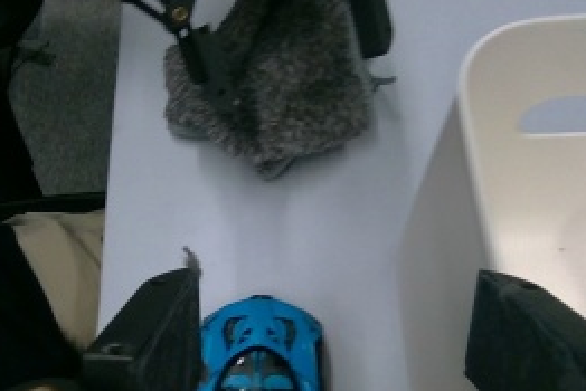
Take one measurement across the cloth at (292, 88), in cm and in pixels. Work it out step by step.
Physical size: about 12.1 cm
Edges: (166, 88), (372, 88)
Size in the image = 372 - 166 = 206 px
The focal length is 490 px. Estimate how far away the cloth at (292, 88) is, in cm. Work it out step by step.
Depth = focal length * physical size / size in the image = 490 * 12.1 / 206 = 28.8 cm
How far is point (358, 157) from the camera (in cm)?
32.1
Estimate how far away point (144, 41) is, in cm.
35.8
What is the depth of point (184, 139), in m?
0.326
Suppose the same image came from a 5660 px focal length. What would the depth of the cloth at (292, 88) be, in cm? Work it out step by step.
Depth = focal length * physical size / size in the image = 5660 * 12.1 / 206 = 332.5 cm
